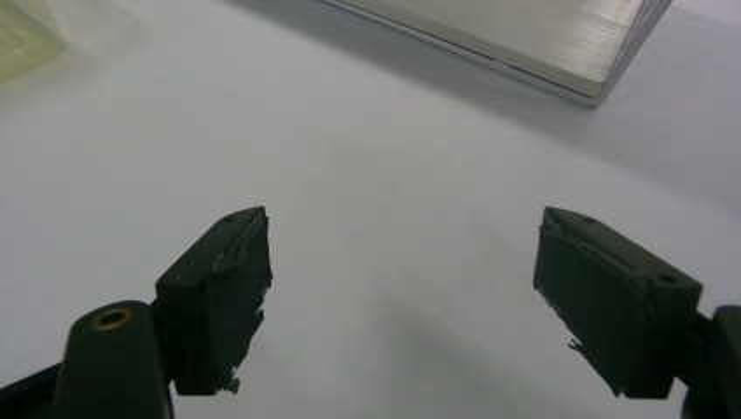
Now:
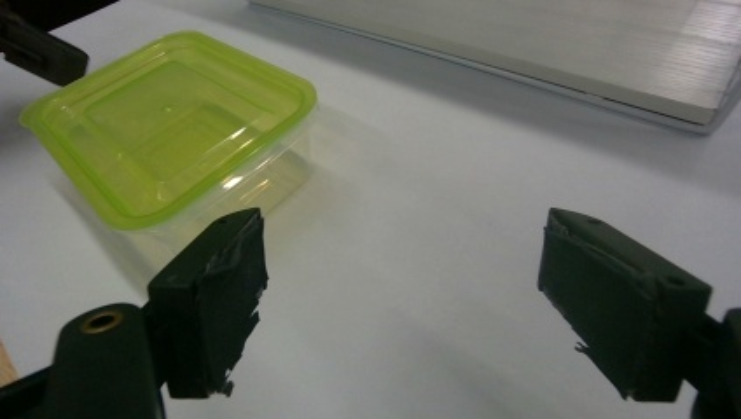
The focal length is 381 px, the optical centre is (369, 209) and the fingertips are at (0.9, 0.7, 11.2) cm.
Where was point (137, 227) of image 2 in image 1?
out of view
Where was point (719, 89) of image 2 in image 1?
[607, 65]
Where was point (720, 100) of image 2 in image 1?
[607, 75]
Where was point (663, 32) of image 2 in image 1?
[564, 7]
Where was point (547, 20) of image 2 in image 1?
out of view
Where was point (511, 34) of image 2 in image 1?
out of view
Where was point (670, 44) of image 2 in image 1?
[569, 19]
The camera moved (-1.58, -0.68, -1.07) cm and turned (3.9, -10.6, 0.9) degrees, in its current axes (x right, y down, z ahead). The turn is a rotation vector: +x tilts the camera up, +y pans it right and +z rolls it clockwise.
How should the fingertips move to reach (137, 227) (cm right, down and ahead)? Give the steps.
Same point in image 1: out of view, so can't triangulate
Depth: about 16.0 cm
Right of the camera: about -9.9 cm
Down from the camera: about 0.8 cm
From the fingertips = (right, down, depth) - fingertips = (-9.9, 0.8, 16.0) - (0.9, 0.7, 11.2) = (-10.8, 0.1, 4.8) cm
Would the fingertips close on that exact spot? no
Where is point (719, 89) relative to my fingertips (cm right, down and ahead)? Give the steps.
Same point in image 1: (607, 65)
Lens distortion: small, but the shift is too small to rely on once the turn is undone
Depth: about 20.4 cm
Right of the camera: about 18.9 cm
Down from the camera: about -6.4 cm
From the fingertips = (right, down, depth) - fingertips = (18.9, -6.4, 20.4) - (0.9, 0.7, 11.2) = (18.0, -7.1, 9.2) cm
Would the fingertips close on that exact spot? no
